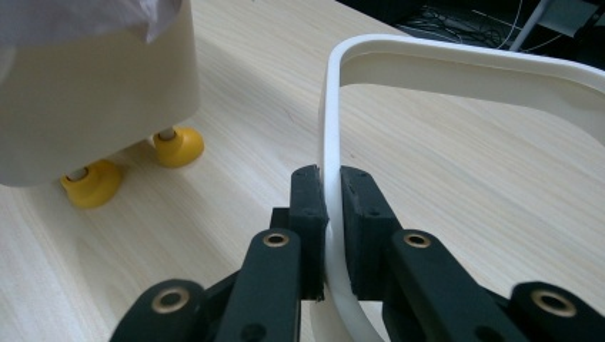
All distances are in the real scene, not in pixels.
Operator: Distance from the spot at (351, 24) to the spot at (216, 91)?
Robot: Approx. 0.285 m.
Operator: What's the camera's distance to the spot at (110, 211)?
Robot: Approx. 0.256 m.
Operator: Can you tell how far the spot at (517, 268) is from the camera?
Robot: Approx. 0.260 m.
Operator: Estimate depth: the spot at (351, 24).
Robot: Approx. 0.522 m.
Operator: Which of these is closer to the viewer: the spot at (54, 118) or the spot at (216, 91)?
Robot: The spot at (54, 118).
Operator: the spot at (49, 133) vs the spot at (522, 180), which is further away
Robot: The spot at (522, 180).
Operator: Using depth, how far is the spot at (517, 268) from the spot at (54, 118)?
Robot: Approx. 0.346 m.
